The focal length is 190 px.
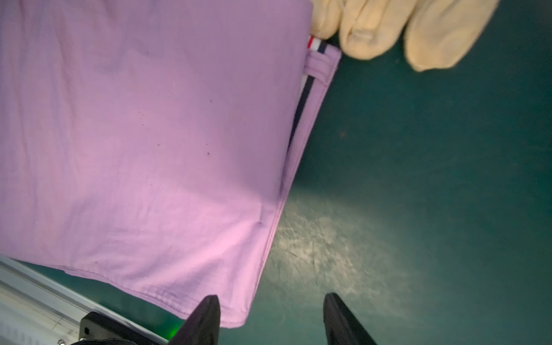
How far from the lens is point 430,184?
13.8 centimetres

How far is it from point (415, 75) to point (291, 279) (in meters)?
0.17

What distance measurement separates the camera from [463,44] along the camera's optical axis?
0.11m

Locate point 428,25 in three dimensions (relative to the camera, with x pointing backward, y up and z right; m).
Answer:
(-0.113, 0.078, 0.087)

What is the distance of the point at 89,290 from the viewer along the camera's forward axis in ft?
0.71

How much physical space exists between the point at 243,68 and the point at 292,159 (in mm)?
65

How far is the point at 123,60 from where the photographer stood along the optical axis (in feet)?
0.44

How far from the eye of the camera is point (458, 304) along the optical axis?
0.15m

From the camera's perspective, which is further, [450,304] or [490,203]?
[450,304]

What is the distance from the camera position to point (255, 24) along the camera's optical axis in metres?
0.12

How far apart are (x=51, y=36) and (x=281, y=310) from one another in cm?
27.3

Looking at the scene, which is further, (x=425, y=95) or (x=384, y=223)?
(x=384, y=223)

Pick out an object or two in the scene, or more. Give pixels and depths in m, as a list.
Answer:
- beige glove (373, 25): 0.119 m
- lilac folded long pants (134, 134): 0.148 m

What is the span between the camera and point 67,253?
0.18 meters

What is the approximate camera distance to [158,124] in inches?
5.63

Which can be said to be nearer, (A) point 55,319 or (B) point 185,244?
(B) point 185,244

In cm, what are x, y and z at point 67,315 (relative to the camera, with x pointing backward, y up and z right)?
(-22.9, -16.4, -25.5)

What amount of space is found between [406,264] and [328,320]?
107 mm
